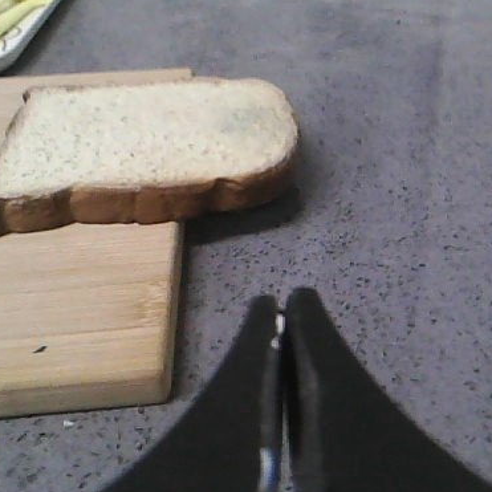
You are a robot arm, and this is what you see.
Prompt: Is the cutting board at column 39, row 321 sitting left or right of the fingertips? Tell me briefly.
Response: That's left.

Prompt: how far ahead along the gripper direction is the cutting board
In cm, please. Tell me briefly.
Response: 9.6 centimetres more.

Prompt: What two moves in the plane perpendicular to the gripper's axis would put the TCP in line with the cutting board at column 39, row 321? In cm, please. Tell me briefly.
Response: You'd move 8.7 centimetres left and 6.0 centimetres down.

